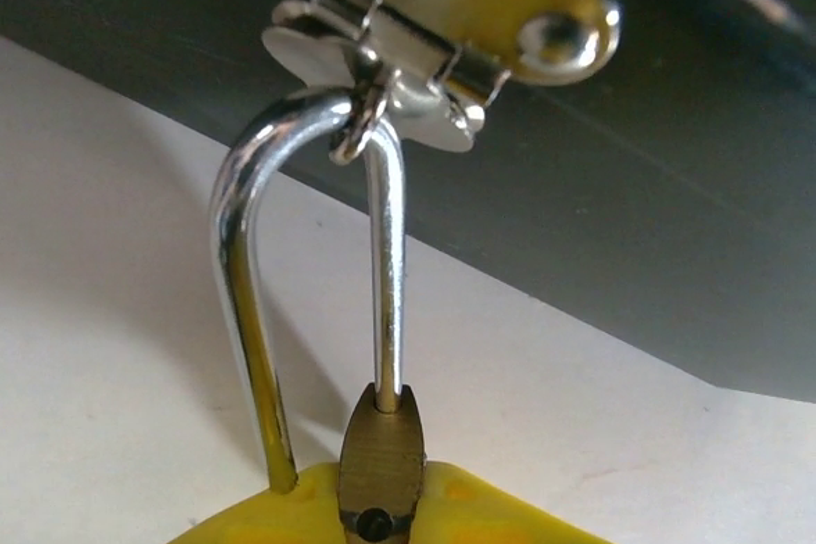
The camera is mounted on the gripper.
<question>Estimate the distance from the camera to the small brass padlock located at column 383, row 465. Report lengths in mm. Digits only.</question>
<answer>81</answer>
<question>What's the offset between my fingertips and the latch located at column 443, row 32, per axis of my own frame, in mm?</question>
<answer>right: 5; up: 72; back: 18</answer>
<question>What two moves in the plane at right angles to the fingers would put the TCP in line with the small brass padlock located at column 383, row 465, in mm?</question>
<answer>right: 0; up: 14</answer>
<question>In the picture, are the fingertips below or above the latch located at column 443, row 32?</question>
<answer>below</answer>
